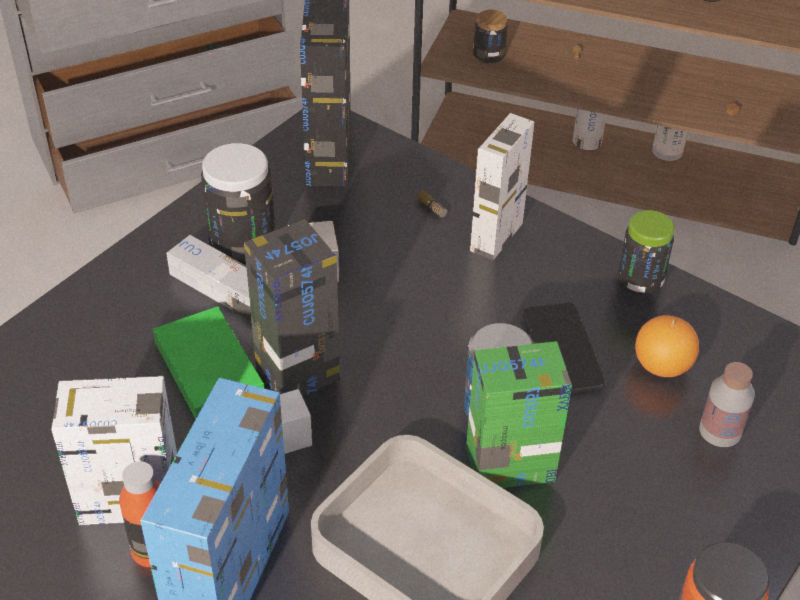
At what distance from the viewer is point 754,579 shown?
117.1 cm

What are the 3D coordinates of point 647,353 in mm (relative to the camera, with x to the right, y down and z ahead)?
(291, 63, 1458)

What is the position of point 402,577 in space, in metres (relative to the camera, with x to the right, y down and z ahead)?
(0.003, 0.288, 1.285)

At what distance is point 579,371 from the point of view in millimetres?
1484

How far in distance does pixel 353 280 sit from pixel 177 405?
292 millimetres

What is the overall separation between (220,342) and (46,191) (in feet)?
4.440

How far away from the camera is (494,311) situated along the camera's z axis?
1.565m

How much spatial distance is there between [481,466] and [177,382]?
381 mm

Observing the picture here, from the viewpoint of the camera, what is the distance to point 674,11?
7.833ft

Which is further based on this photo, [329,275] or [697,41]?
[697,41]

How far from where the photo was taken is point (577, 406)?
1456mm

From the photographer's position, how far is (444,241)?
1.656 meters

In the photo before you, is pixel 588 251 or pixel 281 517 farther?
pixel 588 251

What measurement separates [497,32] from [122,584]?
164.0 centimetres

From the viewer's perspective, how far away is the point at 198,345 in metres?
1.479

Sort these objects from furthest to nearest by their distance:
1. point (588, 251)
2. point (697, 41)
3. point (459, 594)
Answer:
point (697, 41) > point (588, 251) > point (459, 594)

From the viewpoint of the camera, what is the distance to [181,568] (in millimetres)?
1131
